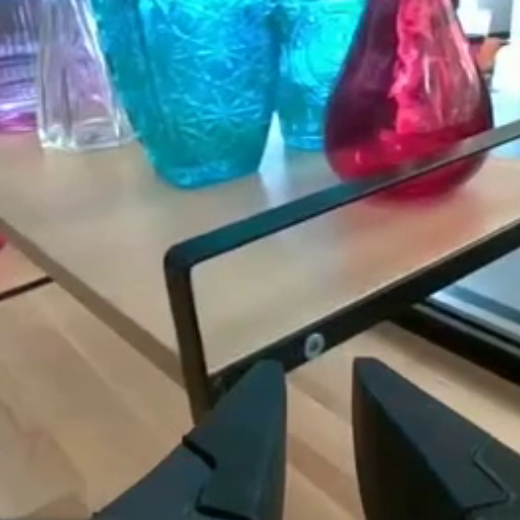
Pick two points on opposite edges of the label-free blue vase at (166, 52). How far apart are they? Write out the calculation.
Actual span ≈ 7.7 cm
Edges: (104, 54), (276, 50)
Apparent span = √((276 − 104)² + (54 − 50)²) = 172 px
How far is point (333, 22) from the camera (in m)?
0.296
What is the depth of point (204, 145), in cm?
28.5
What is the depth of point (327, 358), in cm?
42.7
